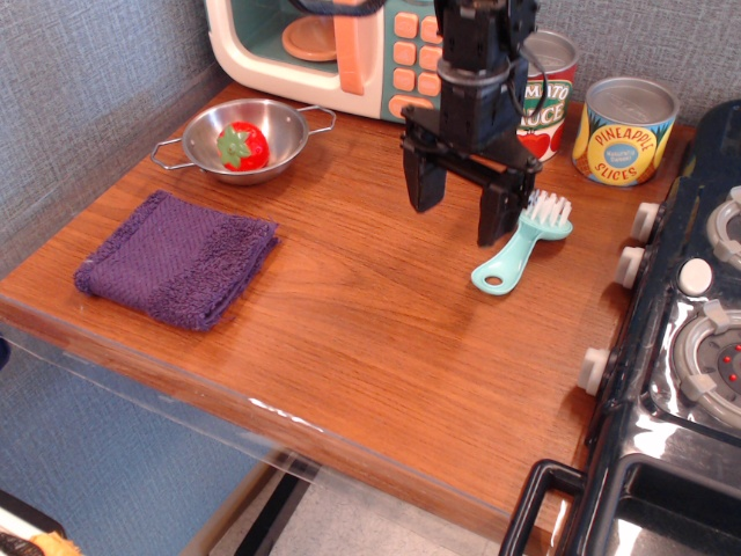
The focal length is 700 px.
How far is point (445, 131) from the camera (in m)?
0.420
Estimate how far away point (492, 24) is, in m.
0.364
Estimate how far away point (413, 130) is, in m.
0.450
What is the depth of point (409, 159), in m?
0.451
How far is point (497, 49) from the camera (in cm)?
37.9
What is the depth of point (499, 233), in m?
0.443
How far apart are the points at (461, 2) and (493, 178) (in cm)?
10.2
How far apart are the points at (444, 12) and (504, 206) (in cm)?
11.4
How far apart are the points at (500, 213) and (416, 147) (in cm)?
7.2
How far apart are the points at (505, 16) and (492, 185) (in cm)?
9.2
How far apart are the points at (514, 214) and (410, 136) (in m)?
0.083
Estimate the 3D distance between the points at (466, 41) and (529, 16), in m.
0.040
